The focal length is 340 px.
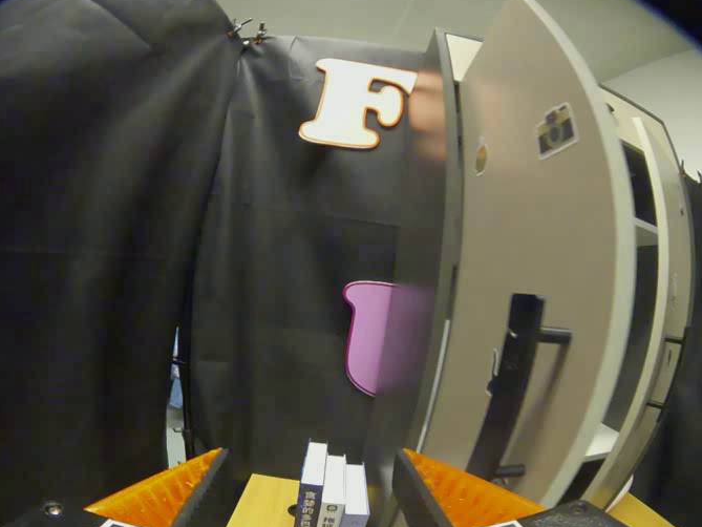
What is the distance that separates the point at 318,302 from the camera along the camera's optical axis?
0.704 meters

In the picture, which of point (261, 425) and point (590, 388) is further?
point (261, 425)

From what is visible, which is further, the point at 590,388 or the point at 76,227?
the point at 76,227

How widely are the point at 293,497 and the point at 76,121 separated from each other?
0.915 metres

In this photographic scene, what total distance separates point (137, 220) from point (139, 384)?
287 mm

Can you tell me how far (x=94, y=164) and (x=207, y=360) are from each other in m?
0.466

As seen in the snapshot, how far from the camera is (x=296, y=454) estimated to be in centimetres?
67.2

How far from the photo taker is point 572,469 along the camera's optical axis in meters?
0.114

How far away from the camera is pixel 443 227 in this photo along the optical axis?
1.229 feet

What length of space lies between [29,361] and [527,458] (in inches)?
18.02

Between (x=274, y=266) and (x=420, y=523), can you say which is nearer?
(x=420, y=523)

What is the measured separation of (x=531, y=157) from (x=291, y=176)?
1.828ft

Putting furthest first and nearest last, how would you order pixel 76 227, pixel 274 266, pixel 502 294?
pixel 274 266 → pixel 76 227 → pixel 502 294

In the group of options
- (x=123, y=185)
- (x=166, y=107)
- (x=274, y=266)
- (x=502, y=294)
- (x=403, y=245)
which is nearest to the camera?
(x=502, y=294)

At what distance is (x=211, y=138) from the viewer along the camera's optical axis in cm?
58.4

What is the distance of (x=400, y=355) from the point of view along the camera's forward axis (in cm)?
48.8

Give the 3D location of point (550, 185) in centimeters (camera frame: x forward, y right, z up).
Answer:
(19.5, 13.6, 6.5)

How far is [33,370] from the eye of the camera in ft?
0.724

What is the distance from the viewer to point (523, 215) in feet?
0.766

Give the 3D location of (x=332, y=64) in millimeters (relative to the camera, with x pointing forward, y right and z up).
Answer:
(710, -29, 576)

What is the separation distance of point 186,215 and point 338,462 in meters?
0.555

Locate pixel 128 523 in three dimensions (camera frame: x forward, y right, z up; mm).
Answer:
(52, -64, -84)

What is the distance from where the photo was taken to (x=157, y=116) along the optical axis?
0.412 m
